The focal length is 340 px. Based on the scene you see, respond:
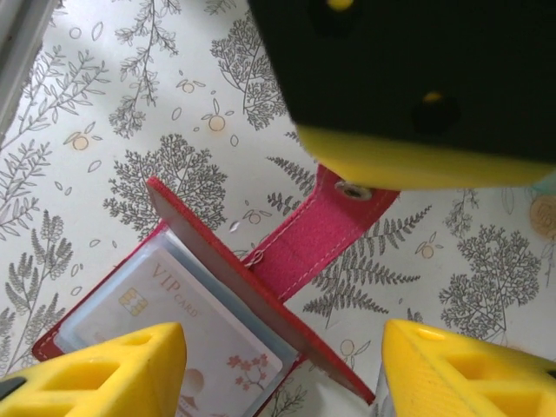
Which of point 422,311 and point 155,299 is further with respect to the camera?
point 422,311

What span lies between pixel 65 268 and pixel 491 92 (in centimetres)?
19.1

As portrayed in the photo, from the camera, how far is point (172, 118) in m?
0.187

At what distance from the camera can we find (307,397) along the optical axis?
7.08 inches

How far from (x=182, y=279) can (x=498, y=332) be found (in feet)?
0.615

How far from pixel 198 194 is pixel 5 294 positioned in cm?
10.4

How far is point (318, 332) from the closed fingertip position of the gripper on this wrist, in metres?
0.099

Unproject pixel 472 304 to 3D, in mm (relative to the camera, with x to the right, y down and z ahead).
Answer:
(115, 58, 202)

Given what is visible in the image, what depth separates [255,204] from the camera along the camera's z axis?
0.619ft

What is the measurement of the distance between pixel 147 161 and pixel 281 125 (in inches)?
3.05

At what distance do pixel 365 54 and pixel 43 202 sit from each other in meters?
0.187

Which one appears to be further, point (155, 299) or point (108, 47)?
point (108, 47)

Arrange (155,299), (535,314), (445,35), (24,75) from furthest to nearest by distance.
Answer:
(535,314)
(24,75)
(155,299)
(445,35)

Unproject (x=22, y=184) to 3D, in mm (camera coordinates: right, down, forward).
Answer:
(-132, -12, 171)

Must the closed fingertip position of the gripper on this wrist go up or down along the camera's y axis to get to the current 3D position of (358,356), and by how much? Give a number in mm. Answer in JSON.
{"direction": "down", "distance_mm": 47}

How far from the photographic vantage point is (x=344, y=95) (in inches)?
1.64

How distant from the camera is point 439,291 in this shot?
0.200 m

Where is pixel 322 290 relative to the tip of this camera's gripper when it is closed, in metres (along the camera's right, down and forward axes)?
(0.022, 0.010, 0.095)

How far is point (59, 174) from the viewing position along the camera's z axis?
17.4 cm

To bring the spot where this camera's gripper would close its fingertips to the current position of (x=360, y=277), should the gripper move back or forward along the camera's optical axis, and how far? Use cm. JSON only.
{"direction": "forward", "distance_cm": 10.0}

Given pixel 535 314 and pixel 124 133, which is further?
pixel 535 314

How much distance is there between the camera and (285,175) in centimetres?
19.4

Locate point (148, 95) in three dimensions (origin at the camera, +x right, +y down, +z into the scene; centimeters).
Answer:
(-7.3, -6.3, 18.7)

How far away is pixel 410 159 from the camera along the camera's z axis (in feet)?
0.153

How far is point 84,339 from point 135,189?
0.075m

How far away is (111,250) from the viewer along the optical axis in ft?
0.569

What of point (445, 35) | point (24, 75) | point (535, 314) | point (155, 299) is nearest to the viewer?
point (445, 35)
